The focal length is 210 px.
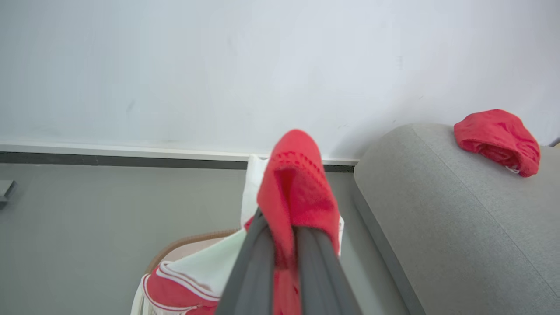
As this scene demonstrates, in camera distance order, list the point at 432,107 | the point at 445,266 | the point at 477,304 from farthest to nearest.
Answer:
the point at 432,107 → the point at 445,266 → the point at 477,304

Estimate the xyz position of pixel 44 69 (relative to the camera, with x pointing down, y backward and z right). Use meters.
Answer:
(-0.188, -0.387, -0.460)

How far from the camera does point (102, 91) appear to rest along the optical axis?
44.5 centimetres

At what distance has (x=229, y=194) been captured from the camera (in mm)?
639

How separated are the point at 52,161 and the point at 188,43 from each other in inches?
18.94

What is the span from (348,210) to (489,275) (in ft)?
1.33

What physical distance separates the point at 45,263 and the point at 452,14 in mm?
1058

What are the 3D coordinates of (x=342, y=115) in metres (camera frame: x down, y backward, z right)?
(-0.155, -0.657, 0.192)

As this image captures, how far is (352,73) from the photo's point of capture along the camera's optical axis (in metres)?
0.56

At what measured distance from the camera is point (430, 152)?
49.2cm

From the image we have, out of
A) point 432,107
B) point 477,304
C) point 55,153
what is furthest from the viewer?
point 432,107

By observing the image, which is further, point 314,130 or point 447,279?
point 314,130

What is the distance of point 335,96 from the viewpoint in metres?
0.60

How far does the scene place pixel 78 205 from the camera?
1.598ft

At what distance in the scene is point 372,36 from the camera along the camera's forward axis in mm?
496

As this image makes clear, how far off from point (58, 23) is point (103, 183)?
36.3cm

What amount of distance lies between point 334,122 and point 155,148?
53.2 centimetres

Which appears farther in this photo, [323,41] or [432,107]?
[432,107]

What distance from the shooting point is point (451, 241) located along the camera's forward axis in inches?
16.22

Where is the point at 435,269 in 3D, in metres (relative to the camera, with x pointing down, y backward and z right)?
(0.217, -0.434, 0.326)

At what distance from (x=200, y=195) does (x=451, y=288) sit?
62.0 centimetres

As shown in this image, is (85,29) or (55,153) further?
(55,153)

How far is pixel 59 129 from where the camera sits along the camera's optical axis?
48.0cm
